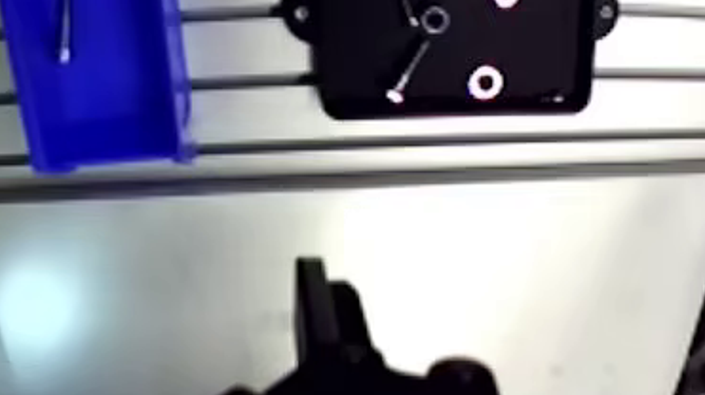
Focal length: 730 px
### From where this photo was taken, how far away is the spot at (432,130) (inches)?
approx. 21.1 in

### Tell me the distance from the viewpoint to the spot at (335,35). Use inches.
approx. 19.3 in

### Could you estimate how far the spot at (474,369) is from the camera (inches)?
approx. 4.8 in

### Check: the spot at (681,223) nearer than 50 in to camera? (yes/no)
yes

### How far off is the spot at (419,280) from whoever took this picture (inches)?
approx. 22.8 in

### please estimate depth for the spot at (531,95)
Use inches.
approx. 20.7 in

